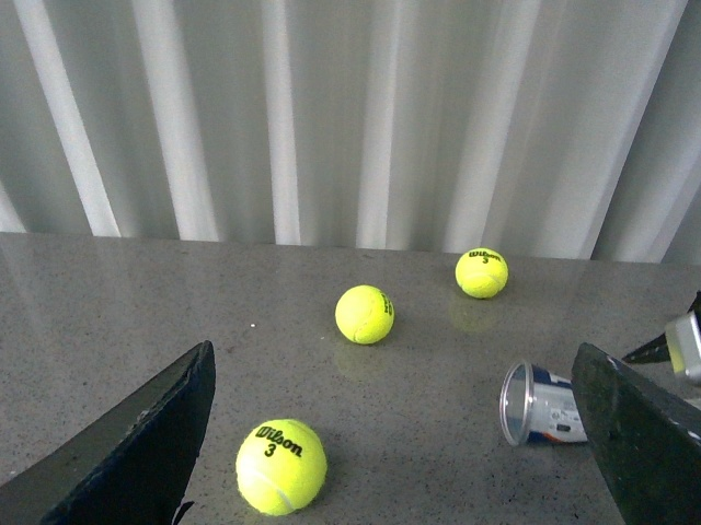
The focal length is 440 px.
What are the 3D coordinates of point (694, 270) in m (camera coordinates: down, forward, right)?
(0.003, 0.709, 0.565)

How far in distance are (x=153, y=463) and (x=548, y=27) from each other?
2.092 ft

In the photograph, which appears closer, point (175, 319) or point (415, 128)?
point (175, 319)

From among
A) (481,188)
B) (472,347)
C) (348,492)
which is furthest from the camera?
(481,188)

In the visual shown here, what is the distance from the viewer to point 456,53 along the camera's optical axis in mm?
564

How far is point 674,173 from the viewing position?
63.1 cm

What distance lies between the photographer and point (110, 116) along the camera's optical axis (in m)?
0.61

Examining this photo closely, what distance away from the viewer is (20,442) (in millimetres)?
375

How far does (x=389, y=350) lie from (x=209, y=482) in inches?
9.18

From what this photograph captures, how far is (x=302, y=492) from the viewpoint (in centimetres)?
31.1

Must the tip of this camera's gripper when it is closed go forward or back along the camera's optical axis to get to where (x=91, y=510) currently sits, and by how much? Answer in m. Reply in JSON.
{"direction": "back", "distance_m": 0.042}

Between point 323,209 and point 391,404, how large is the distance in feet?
1.13

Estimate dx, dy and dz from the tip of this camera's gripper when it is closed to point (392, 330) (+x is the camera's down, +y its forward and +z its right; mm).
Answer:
(54, 433, 44)

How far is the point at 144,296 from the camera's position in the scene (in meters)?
0.56

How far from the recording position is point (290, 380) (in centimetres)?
45.6

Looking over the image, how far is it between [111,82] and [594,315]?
0.73 meters

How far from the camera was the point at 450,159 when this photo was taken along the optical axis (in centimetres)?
64.2

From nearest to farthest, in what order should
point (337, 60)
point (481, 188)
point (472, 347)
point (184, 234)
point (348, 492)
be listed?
point (348, 492), point (472, 347), point (337, 60), point (481, 188), point (184, 234)

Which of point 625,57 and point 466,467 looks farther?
point 625,57

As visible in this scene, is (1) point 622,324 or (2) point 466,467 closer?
(2) point 466,467

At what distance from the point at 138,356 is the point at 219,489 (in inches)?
7.62

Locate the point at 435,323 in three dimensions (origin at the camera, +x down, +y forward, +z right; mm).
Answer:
(69, 554, 108)

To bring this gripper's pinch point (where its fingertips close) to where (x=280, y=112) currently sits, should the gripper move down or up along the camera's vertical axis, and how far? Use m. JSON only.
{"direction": "up", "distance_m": 0.233}

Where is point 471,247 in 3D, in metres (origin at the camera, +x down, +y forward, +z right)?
(-0.034, 0.701, 0.195)

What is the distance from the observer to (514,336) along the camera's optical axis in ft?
1.77

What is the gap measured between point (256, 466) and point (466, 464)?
0.19m

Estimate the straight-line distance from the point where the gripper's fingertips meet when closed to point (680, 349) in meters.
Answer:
0.28
